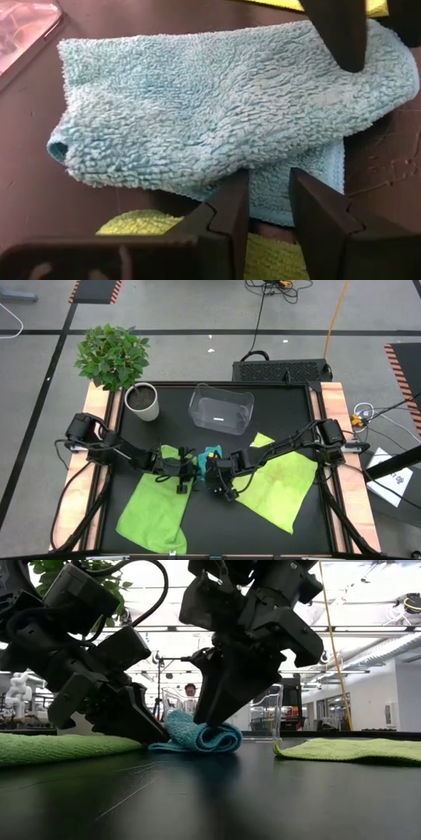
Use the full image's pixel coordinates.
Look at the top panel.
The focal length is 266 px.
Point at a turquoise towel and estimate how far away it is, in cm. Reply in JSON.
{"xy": [226, 108], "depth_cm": 11.4}
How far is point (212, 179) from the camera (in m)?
0.104
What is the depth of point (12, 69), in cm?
18.8
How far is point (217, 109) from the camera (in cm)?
11.5
